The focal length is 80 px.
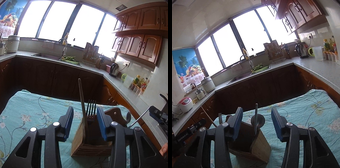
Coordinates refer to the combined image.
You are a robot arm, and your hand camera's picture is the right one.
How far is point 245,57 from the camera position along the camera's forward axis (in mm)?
1458

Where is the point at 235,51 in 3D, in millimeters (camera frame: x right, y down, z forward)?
(-439, -722, 1611)

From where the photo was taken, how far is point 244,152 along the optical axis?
0.417 feet

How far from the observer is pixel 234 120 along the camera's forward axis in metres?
0.084

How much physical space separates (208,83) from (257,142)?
4.943ft

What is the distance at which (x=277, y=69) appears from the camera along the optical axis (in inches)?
39.14

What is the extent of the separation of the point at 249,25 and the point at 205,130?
6.077 feet

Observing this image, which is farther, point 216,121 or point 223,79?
point 223,79

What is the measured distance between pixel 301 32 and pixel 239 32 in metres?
1.260

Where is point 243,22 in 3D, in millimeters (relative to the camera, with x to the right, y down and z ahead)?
(-260, -1353, 1345)

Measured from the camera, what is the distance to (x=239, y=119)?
0.093 metres

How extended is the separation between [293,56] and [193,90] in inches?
80.97

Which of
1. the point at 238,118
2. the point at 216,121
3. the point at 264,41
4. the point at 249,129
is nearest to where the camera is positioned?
the point at 238,118

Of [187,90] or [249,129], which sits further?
[187,90]

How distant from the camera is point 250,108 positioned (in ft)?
4.191

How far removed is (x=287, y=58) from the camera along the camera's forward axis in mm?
1252

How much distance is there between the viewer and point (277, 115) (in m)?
0.091

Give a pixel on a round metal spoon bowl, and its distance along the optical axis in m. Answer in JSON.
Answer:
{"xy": [258, 121], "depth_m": 0.161}
